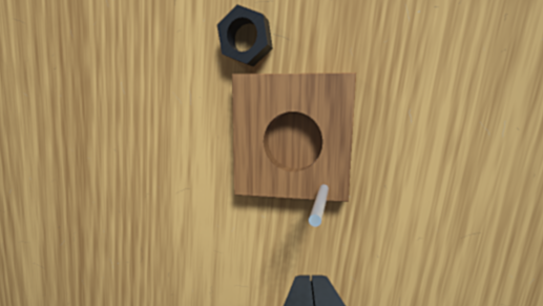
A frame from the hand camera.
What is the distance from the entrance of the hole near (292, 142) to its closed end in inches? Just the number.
0.6
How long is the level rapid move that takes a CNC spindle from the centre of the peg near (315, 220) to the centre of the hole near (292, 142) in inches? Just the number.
1.5
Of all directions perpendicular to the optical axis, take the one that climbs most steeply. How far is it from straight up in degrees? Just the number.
76
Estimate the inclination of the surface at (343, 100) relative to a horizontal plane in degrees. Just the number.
0
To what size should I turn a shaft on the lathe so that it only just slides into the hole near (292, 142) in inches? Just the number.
1.6
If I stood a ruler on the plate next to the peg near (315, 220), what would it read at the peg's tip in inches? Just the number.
2.7
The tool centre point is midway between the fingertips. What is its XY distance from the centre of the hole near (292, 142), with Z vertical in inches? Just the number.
1.6
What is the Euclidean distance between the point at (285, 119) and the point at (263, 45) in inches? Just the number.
2.0
